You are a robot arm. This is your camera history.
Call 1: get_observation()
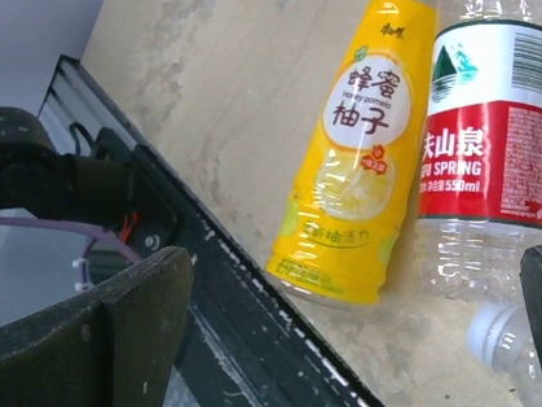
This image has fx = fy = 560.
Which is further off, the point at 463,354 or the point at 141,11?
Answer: The point at 141,11.
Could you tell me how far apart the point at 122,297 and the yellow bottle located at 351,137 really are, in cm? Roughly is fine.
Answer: 20 centimetres.
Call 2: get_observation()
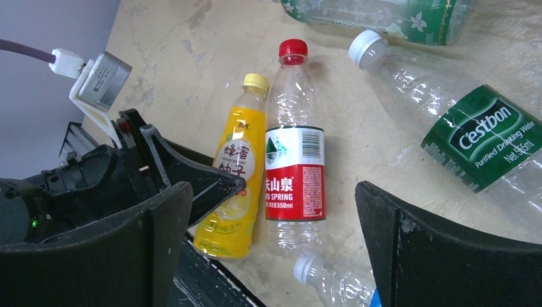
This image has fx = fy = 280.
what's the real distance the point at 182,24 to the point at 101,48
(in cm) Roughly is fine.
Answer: 30 centimetres.
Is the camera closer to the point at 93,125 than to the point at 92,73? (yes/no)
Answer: No.
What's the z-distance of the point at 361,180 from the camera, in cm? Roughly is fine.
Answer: 29 centimetres.
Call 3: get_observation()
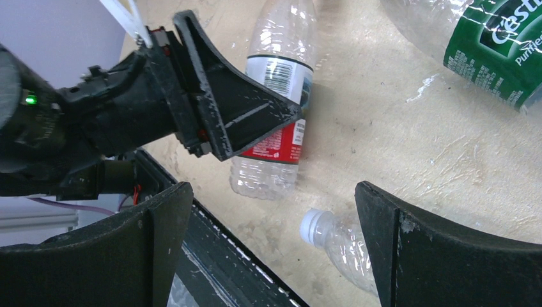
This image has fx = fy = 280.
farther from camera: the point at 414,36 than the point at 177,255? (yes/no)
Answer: Yes.
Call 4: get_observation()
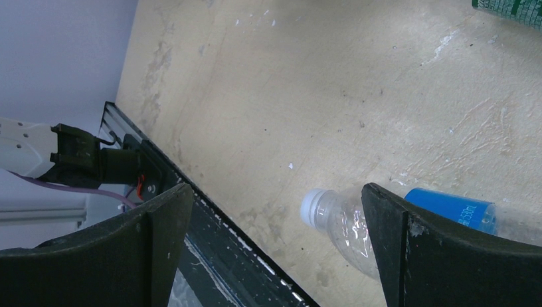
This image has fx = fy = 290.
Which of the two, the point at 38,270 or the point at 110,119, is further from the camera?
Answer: The point at 110,119.
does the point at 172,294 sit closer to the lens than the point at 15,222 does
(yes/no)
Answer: Yes.
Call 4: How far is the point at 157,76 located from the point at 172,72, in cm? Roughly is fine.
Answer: 6 centimetres.
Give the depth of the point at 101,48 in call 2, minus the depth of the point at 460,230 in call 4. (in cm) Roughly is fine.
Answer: 56 centimetres.
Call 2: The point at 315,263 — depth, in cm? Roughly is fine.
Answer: 27 centimetres.
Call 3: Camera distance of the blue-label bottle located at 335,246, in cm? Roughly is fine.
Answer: 21 centimetres.
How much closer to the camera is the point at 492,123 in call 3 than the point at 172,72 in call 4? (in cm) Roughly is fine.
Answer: 31 centimetres.
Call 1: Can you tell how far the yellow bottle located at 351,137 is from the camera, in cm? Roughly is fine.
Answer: 29 centimetres.
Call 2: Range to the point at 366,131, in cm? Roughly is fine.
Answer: 29 centimetres.
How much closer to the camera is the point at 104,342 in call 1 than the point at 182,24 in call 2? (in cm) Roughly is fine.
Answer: 37 centimetres.
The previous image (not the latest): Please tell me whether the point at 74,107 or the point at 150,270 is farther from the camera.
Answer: The point at 74,107.
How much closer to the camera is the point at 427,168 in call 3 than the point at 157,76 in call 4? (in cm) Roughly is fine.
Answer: 32 centimetres.
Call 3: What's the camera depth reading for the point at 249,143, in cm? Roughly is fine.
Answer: 22 centimetres.
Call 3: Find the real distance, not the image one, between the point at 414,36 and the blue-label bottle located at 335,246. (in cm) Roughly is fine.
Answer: 17 centimetres.
